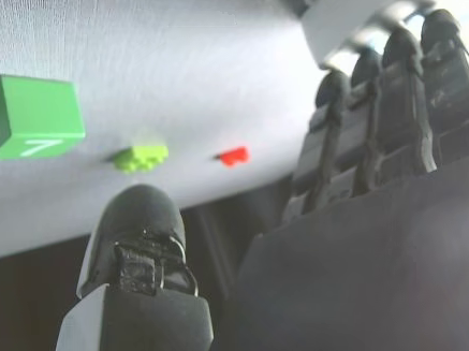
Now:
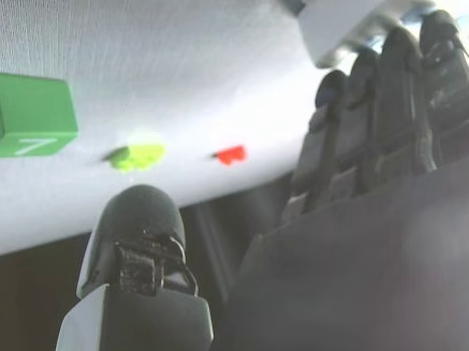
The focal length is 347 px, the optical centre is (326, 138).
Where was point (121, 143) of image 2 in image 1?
[125, 144]
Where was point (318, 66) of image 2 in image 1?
[321, 67]
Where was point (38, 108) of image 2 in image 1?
[44, 110]
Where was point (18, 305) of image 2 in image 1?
[22, 306]
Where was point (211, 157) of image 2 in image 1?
[214, 158]
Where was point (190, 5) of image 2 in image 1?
[195, 8]
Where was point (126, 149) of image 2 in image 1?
[130, 150]
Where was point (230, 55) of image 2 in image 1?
[233, 56]
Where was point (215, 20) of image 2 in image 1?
[219, 22]
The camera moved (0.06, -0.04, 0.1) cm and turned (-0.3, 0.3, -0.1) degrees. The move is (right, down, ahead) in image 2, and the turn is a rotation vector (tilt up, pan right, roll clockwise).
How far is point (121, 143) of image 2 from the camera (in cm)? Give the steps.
Match in image 1: (125, 144)
Lens distortion: small
Corrected for the turn = (125, 144) rotated by (0.3, -0.3, 0.1) degrees = (123, 142)
Shift in x = 123 - 121 = 2 px, too small to triangulate
Estimated depth ~ 24.9 cm
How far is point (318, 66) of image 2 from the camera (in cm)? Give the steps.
Match in image 1: (321, 67)
Lens distortion: small
Corrected for the turn = (321, 67) rotated by (0.3, -0.3, 0.1) degrees = (319, 65)
Shift in x = 319 - 318 = 1 px, too small to triangulate
Estimated depth ~ 15.3 cm
